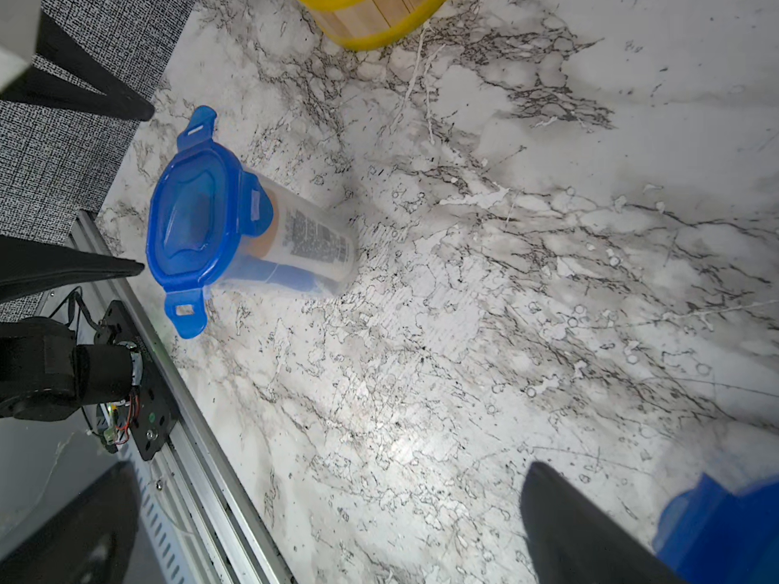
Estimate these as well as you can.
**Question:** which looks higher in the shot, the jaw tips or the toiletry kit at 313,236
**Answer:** the toiletry kit at 313,236

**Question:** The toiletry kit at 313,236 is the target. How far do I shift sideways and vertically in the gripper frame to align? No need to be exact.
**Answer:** left by 2cm; down by 2cm

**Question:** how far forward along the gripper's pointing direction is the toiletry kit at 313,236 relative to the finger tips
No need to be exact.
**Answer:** 19cm

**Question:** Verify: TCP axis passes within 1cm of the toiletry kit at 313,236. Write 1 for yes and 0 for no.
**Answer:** 0

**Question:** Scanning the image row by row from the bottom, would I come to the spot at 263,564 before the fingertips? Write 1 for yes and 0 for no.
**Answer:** 1

